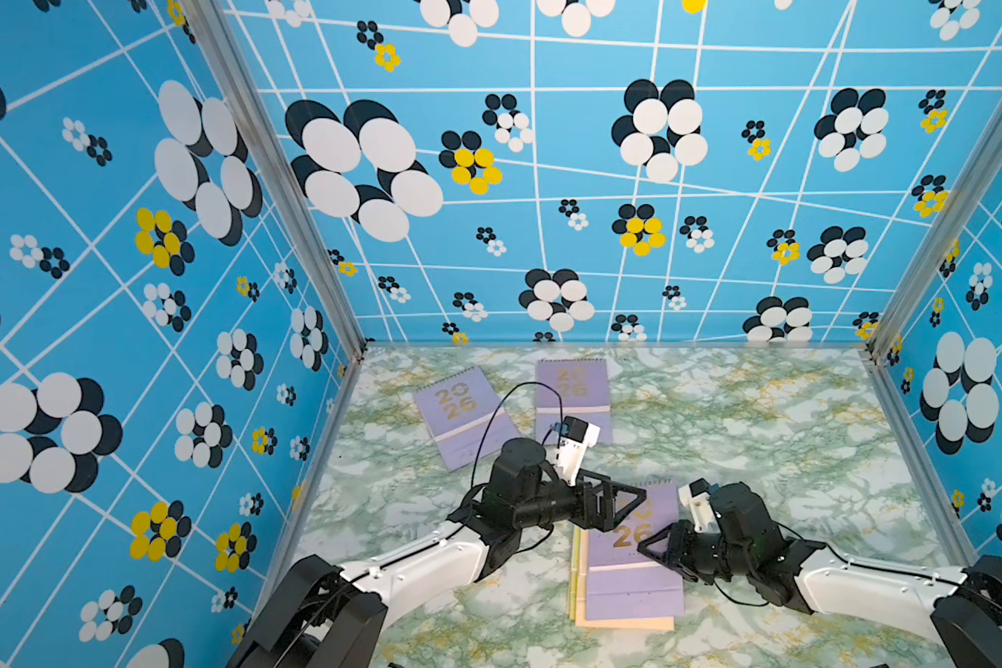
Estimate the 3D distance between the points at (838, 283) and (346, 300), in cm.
104.0
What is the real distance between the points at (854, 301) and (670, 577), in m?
0.753
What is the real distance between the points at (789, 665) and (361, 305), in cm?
105.8
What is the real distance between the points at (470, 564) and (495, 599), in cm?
31.0
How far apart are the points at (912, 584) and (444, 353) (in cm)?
97.4
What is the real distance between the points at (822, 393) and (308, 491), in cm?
105.2
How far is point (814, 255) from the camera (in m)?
1.096
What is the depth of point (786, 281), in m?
1.133
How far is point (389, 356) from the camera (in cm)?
121.6
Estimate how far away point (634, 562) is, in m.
0.857
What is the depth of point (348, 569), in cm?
48.6
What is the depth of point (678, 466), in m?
1.034
